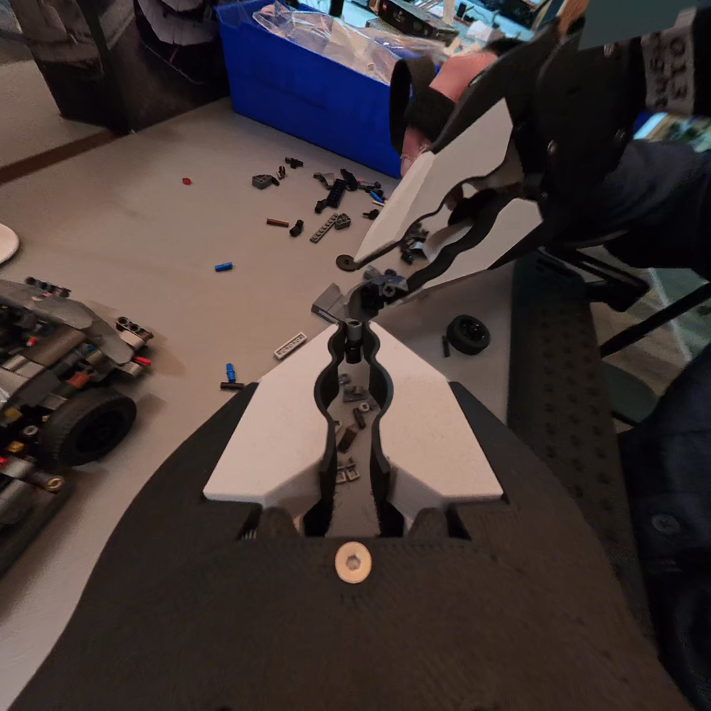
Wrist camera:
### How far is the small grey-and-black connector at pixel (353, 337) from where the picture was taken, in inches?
5.3

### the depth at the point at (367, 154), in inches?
17.4

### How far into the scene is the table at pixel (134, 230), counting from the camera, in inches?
10.9

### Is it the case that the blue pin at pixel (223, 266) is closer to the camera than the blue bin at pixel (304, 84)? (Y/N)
Y.

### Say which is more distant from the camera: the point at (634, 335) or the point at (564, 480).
point at (634, 335)

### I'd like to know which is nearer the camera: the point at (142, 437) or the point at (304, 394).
point at (304, 394)

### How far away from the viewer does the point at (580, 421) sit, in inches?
10.5

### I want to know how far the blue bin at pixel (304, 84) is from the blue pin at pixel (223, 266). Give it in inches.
11.8

